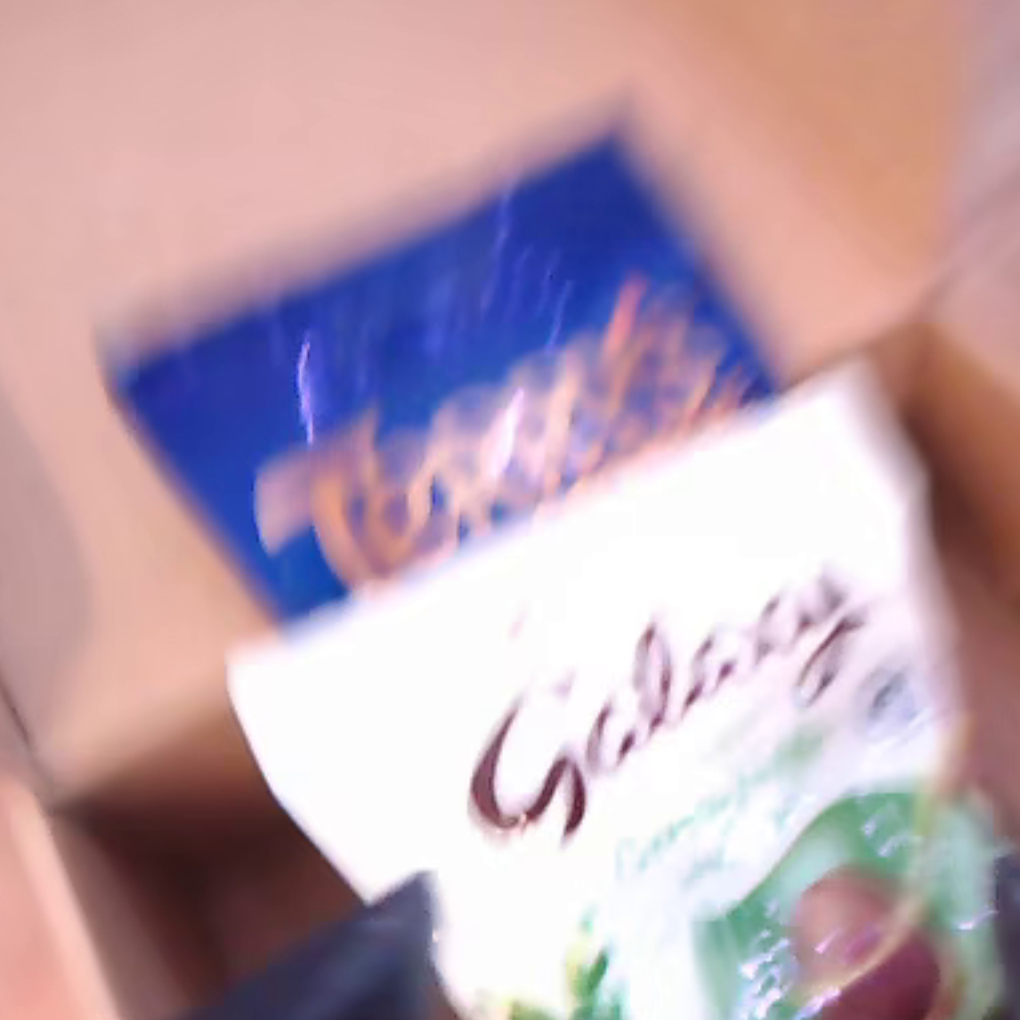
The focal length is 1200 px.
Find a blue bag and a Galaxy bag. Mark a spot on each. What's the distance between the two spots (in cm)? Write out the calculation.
Blue bag: pixel (468, 383), depth ≈ 21.6 cm
Galaxy bag: pixel (706, 837), depth ≈ 20.2 cm
Difference in the image plane ≈ 9.0 cm
Depth difference = 21.6 − 20.2 = 1.4 cm
Total distance = √(difference in the image plane² + depth difference²) = √(9.0² + 1.4²) = 9.1 cm
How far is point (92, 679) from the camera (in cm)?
20.8
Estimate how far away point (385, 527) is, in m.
0.206
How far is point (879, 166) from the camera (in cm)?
23.9
